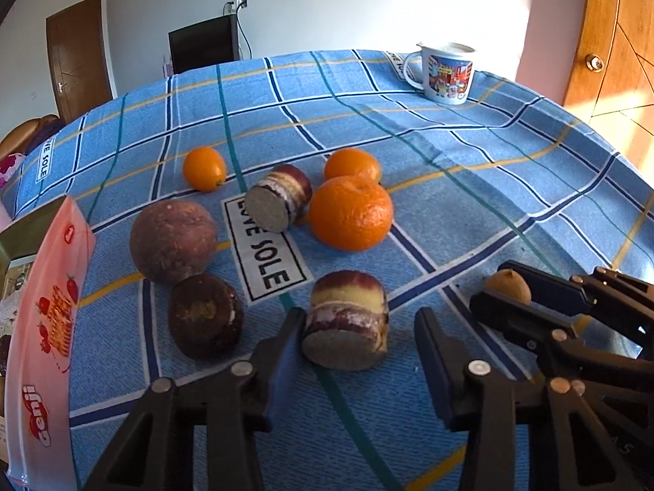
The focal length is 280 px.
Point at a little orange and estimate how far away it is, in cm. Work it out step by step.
Pixel: (351, 211)
Edges: (311, 202), (390, 224)
Apparent size = √((390 - 311)² + (224 - 202)²) = 82 px
True size ≈ 4.4 cm
Distance from the camera = focal length · true size / apparent size = 280 · 4.4 / 82 = 15.0 cm
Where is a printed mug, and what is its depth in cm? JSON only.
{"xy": [446, 63], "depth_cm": 34.6}
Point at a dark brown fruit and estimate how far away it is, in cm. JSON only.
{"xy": [205, 309], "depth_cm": 10.2}
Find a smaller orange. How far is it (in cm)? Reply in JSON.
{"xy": [205, 172], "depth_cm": 18.5}
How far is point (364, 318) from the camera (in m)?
0.098
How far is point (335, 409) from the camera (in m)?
0.099
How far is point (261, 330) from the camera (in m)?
0.122
